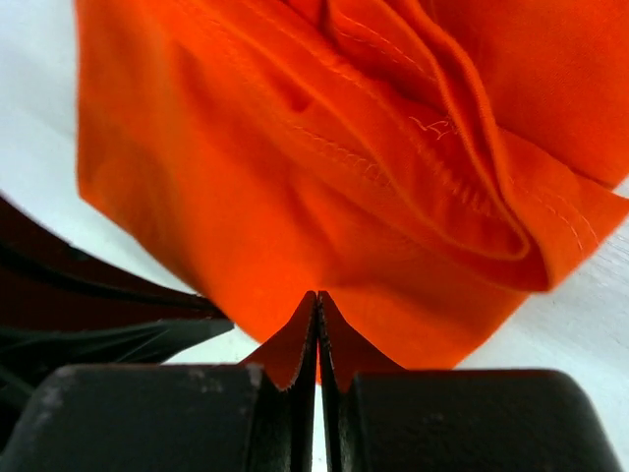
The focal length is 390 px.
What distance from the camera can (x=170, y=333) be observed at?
0.167 metres

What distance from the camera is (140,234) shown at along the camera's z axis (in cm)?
20.7

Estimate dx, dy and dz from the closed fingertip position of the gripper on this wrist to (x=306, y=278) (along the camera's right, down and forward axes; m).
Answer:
(-0.005, -0.003, 0.013)

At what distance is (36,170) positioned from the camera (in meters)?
0.257

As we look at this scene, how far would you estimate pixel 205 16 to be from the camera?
0.121 metres

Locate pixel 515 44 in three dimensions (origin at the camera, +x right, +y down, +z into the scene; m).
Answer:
(0.052, -0.053, 0.103)

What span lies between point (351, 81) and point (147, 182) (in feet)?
0.405

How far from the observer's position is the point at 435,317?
0.473ft

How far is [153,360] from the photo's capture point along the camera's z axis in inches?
7.03

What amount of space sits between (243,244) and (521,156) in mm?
111

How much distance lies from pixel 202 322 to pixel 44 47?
162 millimetres

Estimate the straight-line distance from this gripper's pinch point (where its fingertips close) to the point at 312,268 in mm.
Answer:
12

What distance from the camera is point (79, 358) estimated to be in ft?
0.478

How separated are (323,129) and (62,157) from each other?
0.198m

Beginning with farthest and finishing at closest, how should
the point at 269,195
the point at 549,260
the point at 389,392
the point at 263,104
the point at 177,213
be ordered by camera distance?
the point at 177,213
the point at 269,195
the point at 263,104
the point at 549,260
the point at 389,392

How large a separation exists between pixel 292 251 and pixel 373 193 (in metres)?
0.050

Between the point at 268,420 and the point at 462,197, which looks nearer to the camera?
the point at 268,420

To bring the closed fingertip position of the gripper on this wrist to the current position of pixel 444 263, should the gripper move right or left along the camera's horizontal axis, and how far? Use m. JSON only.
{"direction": "right", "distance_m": 0.043}

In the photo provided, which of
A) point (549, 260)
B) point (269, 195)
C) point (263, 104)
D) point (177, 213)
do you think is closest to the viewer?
point (549, 260)

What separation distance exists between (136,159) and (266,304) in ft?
0.311

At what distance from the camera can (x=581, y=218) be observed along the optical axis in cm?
9.1

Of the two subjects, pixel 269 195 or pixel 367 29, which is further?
pixel 269 195

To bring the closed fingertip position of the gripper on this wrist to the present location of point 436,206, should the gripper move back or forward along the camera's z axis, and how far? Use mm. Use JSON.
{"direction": "back", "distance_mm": 43}

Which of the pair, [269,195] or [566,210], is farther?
[269,195]

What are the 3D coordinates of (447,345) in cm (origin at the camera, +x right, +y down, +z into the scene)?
(4.8, 4.0, 14.7)

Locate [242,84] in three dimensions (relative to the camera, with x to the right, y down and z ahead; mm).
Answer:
(-27, -54, 130)

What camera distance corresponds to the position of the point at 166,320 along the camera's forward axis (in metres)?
0.161
